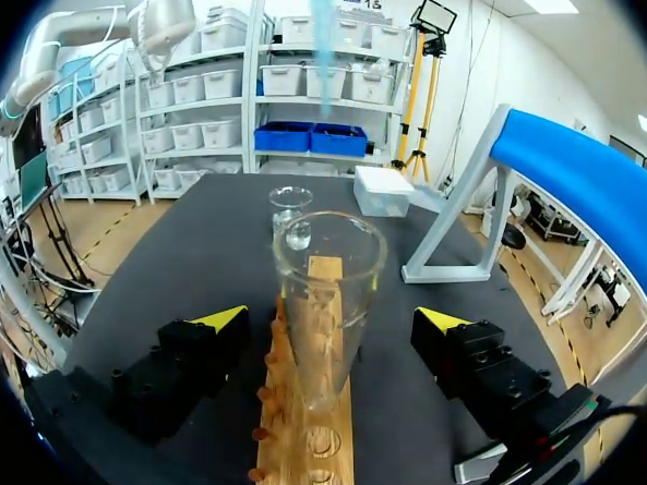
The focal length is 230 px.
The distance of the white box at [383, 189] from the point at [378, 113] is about 75.3 in.
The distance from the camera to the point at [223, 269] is 12.4 in.
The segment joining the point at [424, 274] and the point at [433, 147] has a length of 89.4 in.
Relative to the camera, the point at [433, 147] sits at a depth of 81.6 in.
